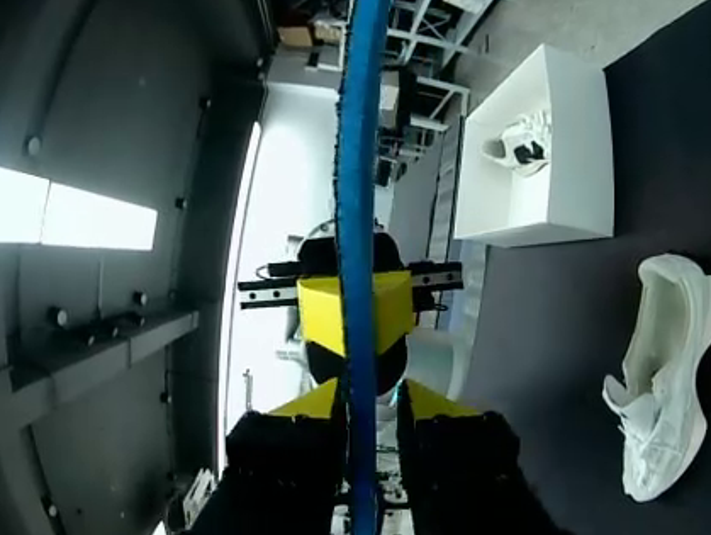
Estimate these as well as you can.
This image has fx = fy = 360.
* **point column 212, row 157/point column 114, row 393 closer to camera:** point column 114, row 393
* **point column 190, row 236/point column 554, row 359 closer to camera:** point column 554, row 359
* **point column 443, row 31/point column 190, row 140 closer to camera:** point column 443, row 31
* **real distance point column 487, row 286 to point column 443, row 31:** 4.04 m
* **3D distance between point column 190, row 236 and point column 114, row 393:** 2.45 m
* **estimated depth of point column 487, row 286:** 0.90 m
